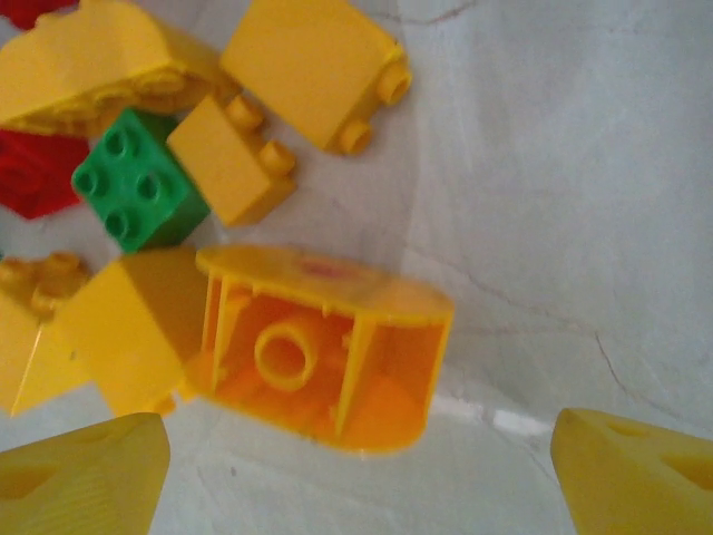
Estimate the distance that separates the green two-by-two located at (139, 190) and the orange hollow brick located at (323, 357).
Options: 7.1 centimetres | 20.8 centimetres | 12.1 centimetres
7.1 centimetres
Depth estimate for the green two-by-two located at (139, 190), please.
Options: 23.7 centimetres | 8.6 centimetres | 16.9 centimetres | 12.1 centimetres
12.1 centimetres
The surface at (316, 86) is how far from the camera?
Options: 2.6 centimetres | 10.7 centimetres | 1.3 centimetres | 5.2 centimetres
10.7 centimetres
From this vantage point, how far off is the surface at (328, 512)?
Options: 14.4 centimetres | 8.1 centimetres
14.4 centimetres
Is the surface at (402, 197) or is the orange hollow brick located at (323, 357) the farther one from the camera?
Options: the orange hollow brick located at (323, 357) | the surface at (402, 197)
the surface at (402, 197)
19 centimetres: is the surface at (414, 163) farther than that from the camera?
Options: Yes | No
No
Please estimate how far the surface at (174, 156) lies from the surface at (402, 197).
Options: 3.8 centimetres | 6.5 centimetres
6.5 centimetres
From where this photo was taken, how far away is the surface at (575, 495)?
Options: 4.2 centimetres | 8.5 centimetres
8.5 centimetres
